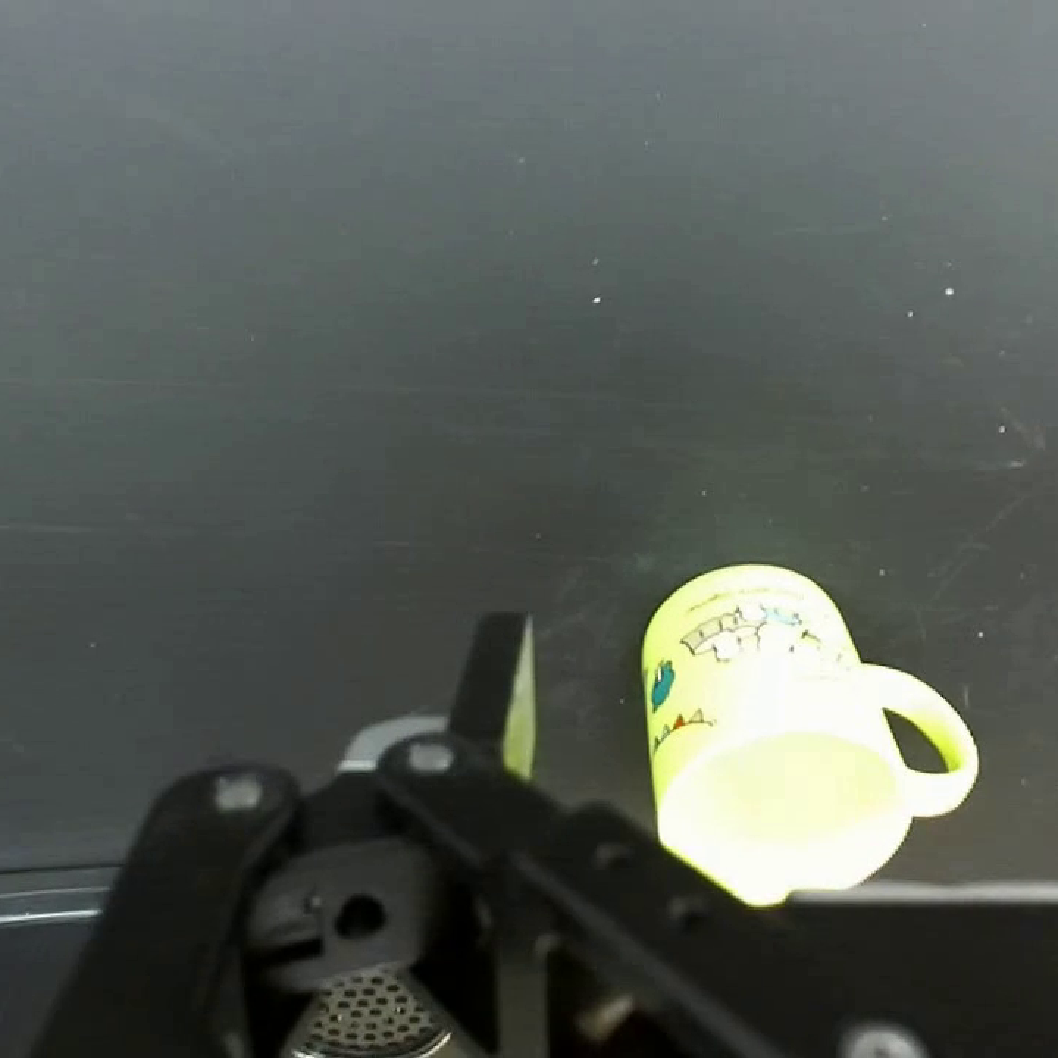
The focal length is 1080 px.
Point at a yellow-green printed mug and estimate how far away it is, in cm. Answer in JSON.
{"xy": [758, 722], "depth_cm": 34.1}
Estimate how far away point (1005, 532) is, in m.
0.422
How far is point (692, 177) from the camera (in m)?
0.344
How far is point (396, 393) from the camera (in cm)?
37.6
